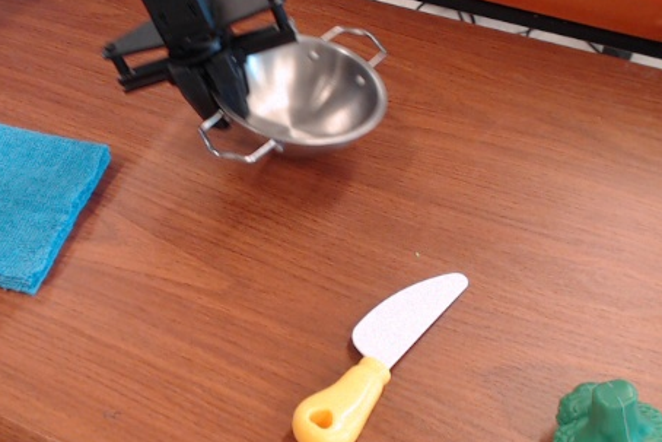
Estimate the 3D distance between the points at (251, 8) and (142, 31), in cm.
6.3
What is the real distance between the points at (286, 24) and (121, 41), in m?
0.089
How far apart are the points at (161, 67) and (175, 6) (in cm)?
4.5
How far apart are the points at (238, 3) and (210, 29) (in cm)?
2.1
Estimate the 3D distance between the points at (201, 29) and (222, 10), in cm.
1.6
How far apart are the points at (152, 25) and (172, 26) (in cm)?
2.7
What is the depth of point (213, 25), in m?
0.452
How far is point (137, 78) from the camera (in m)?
0.483
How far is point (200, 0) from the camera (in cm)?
44.0
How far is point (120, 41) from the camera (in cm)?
47.5
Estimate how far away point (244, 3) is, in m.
0.456
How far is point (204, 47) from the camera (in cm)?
47.5
